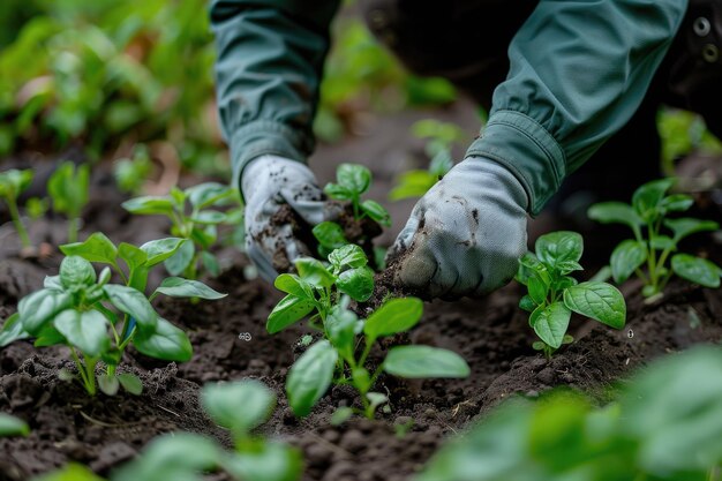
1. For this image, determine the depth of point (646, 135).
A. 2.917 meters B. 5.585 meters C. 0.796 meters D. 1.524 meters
D. 1.524 meters
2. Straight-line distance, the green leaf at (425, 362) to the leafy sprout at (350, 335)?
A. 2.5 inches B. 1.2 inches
A. 2.5 inches
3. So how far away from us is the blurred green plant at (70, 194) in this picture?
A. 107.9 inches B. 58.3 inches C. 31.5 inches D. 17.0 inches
B. 58.3 inches
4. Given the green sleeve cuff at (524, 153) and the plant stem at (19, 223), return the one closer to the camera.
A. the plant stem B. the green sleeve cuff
B. the green sleeve cuff
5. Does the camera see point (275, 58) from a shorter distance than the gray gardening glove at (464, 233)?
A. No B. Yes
A. No
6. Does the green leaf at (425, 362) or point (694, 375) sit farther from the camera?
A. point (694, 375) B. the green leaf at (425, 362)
B. the green leaf at (425, 362)
